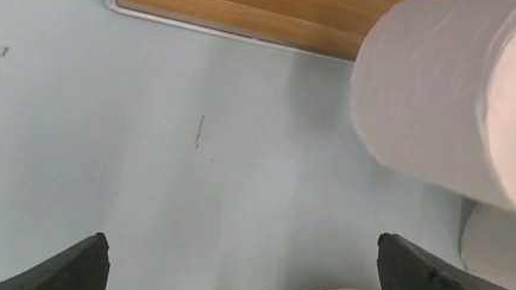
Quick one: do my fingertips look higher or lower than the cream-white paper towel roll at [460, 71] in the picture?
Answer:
lower
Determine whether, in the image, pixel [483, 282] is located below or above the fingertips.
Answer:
below
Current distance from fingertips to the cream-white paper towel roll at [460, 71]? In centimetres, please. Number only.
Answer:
12.1
